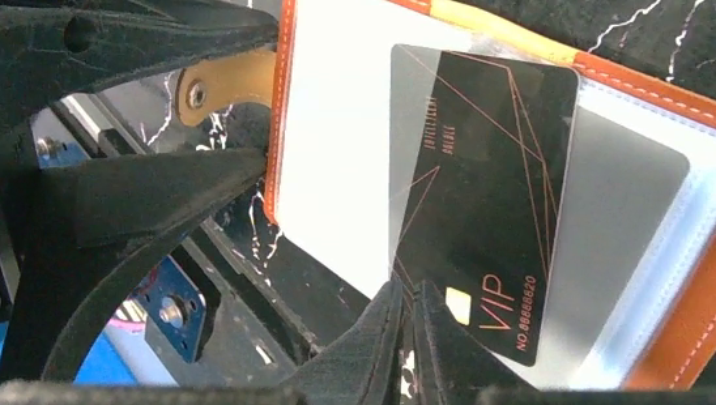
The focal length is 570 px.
**Need depth of the surface at [292, 184] from the camera. Report lengths in centimetres.**
20.5 centimeters

**In this picture, how far from the camera is the surface at [103, 349] (centimetres)?**
44.7 centimeters

**The surface at [281, 35] nearer to the lens than the surface at [580, 356]? Yes or no?**
no

**Based on this photo, what's the distance between the surface at [281, 35] and the surface at [292, 184] (centimetres)?**
5.1 centimeters

**distance from the surface at [409, 135] to the surface at [580, 356] (centimetres)?**
7.5 centimeters

**If you stretched a string from the surface at [103, 349] straight to the surface at [533, 325], how long would it be (centimetres)?**
39.2 centimeters

